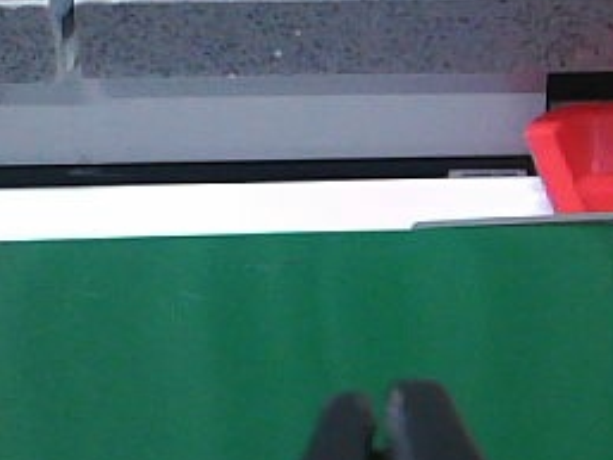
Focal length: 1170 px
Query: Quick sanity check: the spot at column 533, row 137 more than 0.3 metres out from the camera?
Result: Yes
